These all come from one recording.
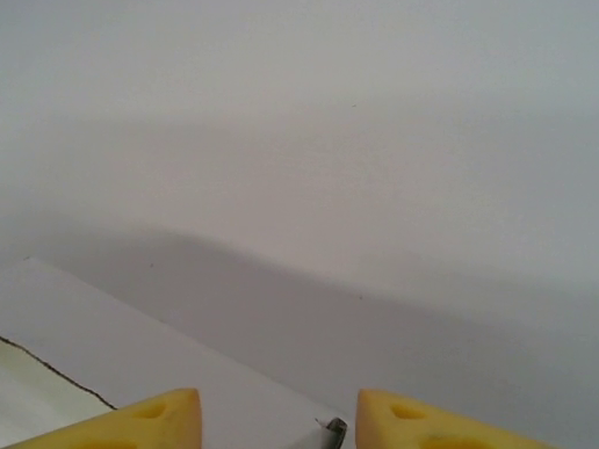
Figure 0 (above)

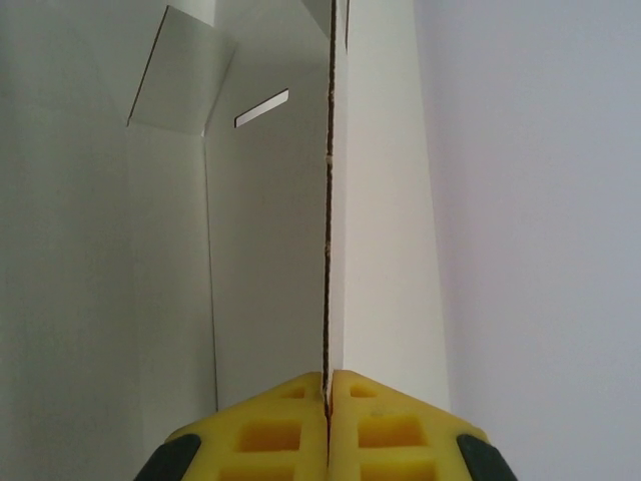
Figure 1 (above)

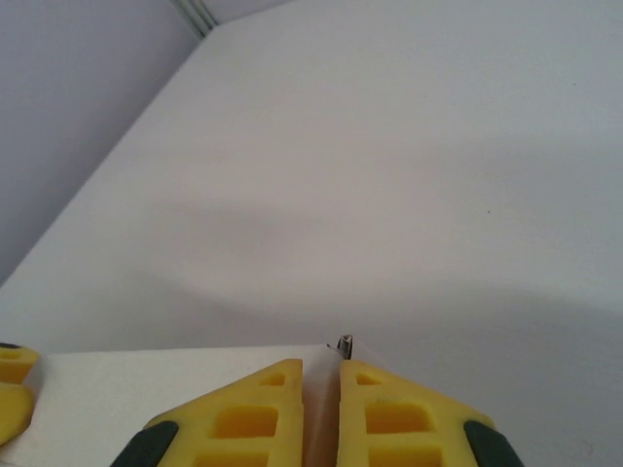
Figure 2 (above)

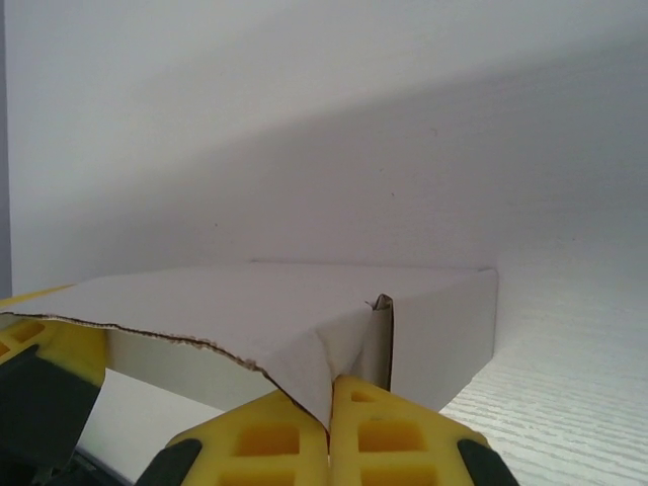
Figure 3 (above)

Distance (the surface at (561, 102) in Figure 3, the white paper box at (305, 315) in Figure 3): 135 millimetres
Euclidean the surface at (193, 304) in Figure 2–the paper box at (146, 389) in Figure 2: 153 millimetres
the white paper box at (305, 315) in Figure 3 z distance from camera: 92 millimetres
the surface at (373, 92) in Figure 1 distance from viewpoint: 358 millimetres
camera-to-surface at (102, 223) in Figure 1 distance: 146 millimetres
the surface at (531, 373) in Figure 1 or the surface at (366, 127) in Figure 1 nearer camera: the surface at (366, 127) in Figure 1
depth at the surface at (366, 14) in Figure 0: 332 millimetres
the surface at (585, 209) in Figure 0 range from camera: 220 millimetres
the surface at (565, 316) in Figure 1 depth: 490 millimetres
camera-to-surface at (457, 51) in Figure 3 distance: 176 millimetres
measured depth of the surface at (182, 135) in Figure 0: 336 millimetres
